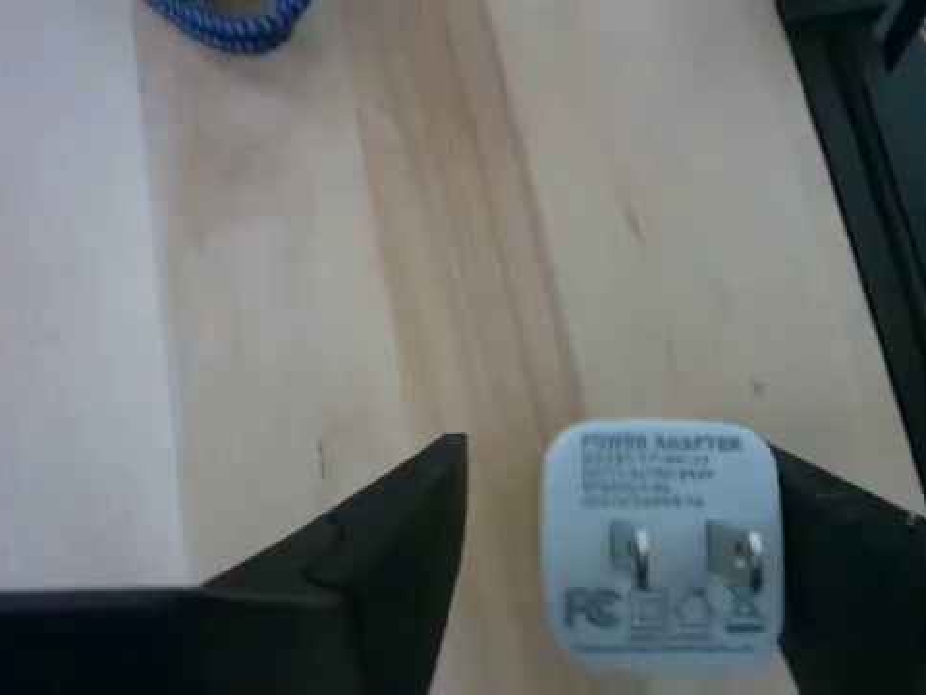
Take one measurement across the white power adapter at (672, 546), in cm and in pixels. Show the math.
Real span ≈ 3.5 cm
Opposite edges: (541, 546), (782, 546)
Span in pixels = 782 - 541 = 241 px
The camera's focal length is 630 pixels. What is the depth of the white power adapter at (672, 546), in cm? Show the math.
Distance from the camera = focal length * real span / span in pixels = 630 * 3.5 / 241 = 9.1 cm
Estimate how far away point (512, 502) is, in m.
0.129
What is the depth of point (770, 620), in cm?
8.7
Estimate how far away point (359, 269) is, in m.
0.135
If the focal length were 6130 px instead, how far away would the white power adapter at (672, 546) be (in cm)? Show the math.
Distance from the camera = focal length * real span / span in pixels = 6130 * 3.5 / 241 = 89.0 cm
